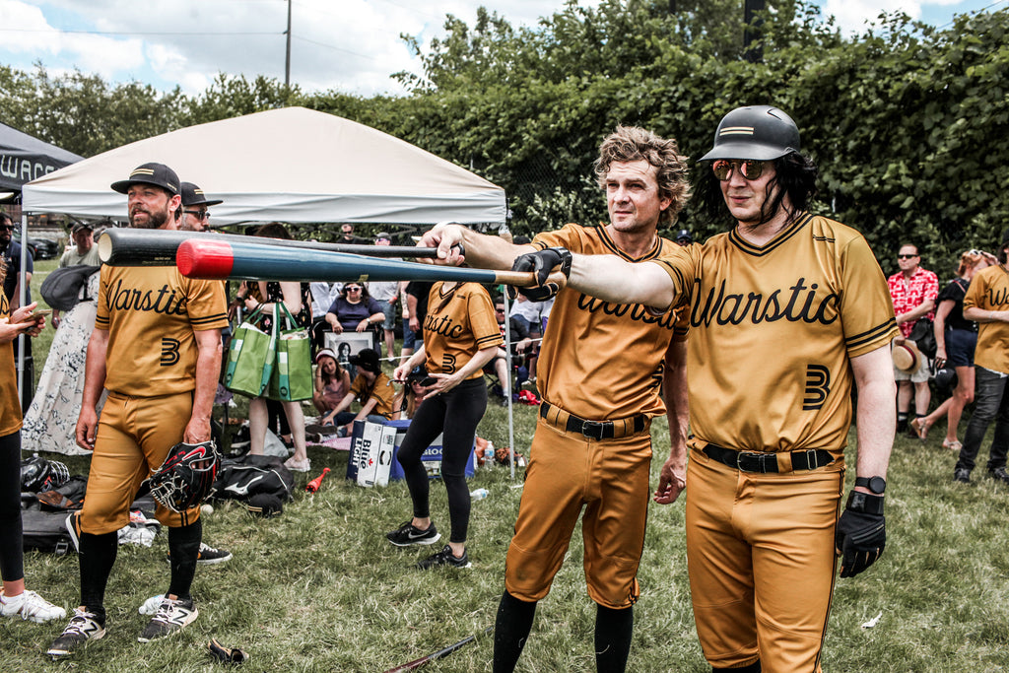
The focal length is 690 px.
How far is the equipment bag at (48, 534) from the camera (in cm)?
449.6
